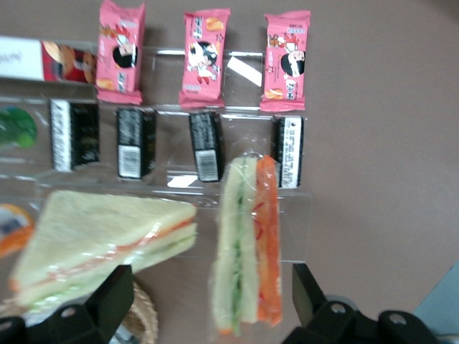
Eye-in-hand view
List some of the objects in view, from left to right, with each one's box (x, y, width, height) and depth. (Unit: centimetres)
1. green round object: [0, 106, 37, 42]; 30.7 cm
2. woven basket: [0, 282, 158, 62]; 43.7 cm
3. clear plastic tray: [0, 47, 273, 142]; 41.6 cm
4. orange package: [0, 204, 34, 55]; 27.3 cm
5. triangular white bread sandwich: [9, 191, 188, 118]; 22.0 cm
6. small black package: [50, 99, 50, 73]; 28.3 cm
7. pink snack packet: [95, 0, 51, 105]; 33.3 cm
8. small black package: [117, 108, 40, 71]; 27.9 cm
9. pink snack packet: [179, 9, 51, 99]; 33.1 cm
10. small black package: [189, 111, 36, 71]; 27.8 cm
11. wrapped vegetable sandwich: [212, 156, 70, 179]; 20.6 cm
12. pink snack packet: [260, 11, 51, 101]; 32.9 cm
13. small black package: [271, 115, 33, 73]; 27.5 cm
14. light blue object: [413, 262, 46, 74]; 47.2 cm

